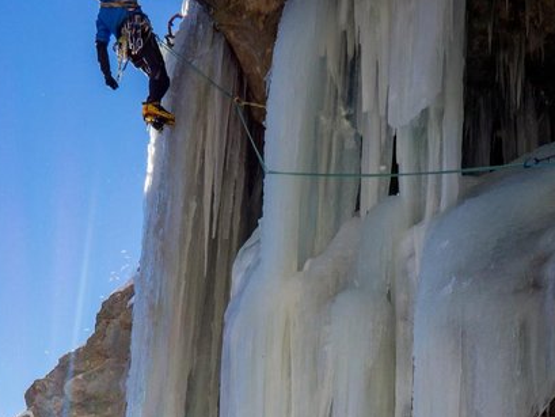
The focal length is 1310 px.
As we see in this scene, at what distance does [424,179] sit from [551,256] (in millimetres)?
1437

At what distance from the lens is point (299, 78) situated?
8.41 metres

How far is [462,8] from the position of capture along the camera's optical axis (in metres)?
7.95

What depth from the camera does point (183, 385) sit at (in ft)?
30.1

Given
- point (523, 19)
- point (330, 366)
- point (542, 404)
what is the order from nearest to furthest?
point (542, 404)
point (330, 366)
point (523, 19)

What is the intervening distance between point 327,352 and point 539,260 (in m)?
1.52

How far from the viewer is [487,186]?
24.7ft

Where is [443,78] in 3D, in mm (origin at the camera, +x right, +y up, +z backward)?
(972, 765, -7720)

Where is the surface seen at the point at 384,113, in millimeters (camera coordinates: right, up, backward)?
(659, 584, -8072)

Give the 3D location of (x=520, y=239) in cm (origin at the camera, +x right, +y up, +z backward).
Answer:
(122, -16, -662)

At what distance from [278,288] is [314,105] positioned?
1.31 metres

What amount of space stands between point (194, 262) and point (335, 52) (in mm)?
1965

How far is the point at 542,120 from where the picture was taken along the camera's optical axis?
29.3ft

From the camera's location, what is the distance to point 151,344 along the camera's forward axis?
30.3 feet

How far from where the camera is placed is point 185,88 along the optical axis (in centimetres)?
955

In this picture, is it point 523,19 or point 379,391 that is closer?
point 379,391

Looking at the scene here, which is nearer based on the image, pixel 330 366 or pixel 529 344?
pixel 529 344

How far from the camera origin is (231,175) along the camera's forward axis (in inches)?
379

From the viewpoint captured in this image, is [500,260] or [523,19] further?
[523,19]

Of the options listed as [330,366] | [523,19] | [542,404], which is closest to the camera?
[542,404]

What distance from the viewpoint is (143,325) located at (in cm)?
935

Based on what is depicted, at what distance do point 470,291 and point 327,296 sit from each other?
4.47 feet

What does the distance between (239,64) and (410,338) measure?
3208 millimetres
